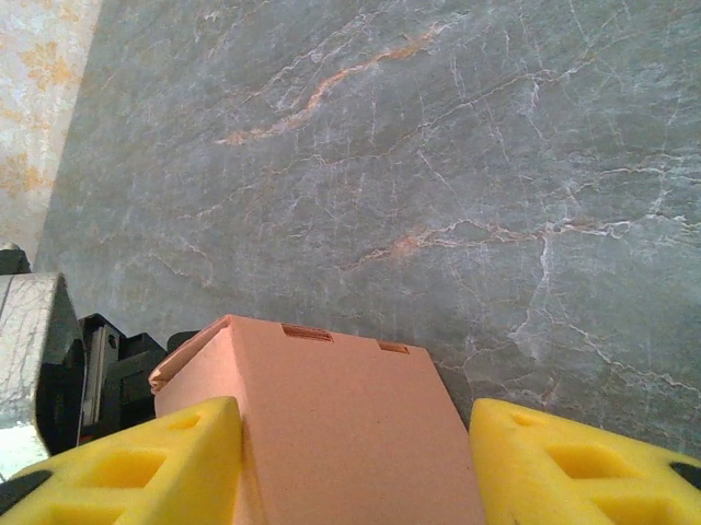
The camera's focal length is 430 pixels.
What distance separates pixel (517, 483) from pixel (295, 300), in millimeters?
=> About 178 millimeters
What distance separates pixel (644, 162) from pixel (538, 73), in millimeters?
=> About 55 millimeters
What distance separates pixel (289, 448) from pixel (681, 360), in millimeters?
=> About 118 millimeters
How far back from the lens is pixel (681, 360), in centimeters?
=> About 12.8 centimeters
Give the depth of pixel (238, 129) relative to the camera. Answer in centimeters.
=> About 29.6 centimeters
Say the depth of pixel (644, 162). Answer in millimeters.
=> About 141 millimeters
